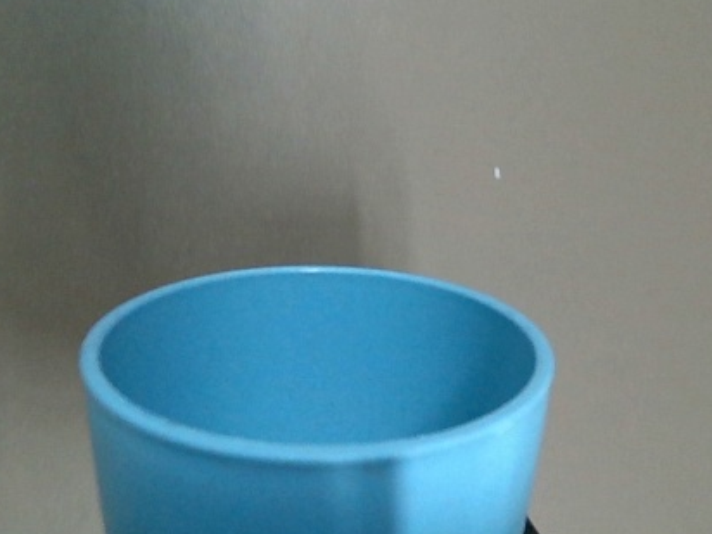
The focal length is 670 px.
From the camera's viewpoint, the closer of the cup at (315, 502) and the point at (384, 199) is the cup at (315, 502).
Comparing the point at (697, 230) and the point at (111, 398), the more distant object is the point at (697, 230).
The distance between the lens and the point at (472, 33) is 20.4 cm.
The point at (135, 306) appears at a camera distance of 12.7 cm.
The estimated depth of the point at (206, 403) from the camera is 14.6 cm.
